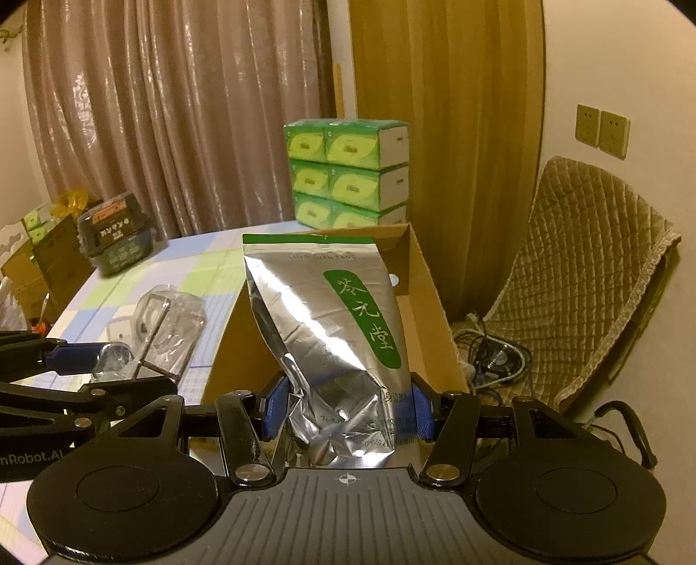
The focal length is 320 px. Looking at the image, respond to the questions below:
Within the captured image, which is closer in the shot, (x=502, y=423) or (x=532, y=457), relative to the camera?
(x=532, y=457)

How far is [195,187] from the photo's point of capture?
1441 millimetres

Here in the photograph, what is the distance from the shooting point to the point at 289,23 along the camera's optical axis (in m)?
1.01

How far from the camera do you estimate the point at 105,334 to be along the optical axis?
0.50 m

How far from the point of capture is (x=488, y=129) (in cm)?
66.2

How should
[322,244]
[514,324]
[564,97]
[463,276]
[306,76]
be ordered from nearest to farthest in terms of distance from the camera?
[322,244]
[564,97]
[514,324]
[463,276]
[306,76]

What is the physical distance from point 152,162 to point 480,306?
156.9 cm

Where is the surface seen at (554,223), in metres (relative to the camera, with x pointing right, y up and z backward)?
(0.477, 0.177, -0.623)

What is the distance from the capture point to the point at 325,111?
129.4 cm

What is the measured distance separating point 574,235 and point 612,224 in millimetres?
119

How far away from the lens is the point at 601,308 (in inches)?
18.99

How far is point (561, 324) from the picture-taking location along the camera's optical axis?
2.004 feet

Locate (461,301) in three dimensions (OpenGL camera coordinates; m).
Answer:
(0.359, -0.004, -0.973)

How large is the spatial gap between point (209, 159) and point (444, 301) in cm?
124.1

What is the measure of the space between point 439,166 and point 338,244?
676 millimetres

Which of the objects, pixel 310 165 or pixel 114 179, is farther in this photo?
pixel 114 179

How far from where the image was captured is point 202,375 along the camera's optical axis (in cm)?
41.6

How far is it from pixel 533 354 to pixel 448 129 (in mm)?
586

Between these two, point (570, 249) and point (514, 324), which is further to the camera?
point (514, 324)

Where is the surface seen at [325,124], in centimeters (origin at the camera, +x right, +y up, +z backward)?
(-3.9, 33.2, -55.0)

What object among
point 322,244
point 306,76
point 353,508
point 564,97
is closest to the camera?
point 353,508

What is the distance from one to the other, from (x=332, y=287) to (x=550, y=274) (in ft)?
2.34

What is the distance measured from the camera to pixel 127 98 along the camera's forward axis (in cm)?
107.8
